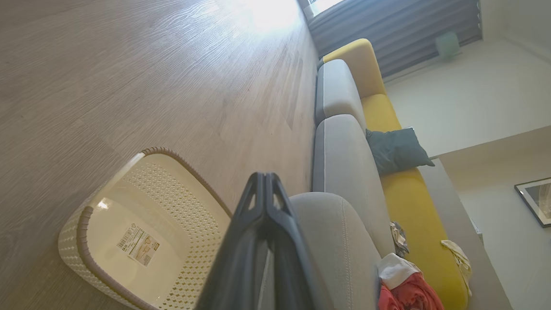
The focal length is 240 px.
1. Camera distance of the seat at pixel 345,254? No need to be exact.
60 cm
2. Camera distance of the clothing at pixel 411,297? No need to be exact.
57 cm
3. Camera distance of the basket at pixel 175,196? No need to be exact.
51 cm
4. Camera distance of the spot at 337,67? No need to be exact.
246 cm
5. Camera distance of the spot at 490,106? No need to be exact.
227 cm
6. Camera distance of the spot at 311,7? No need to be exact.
322 cm
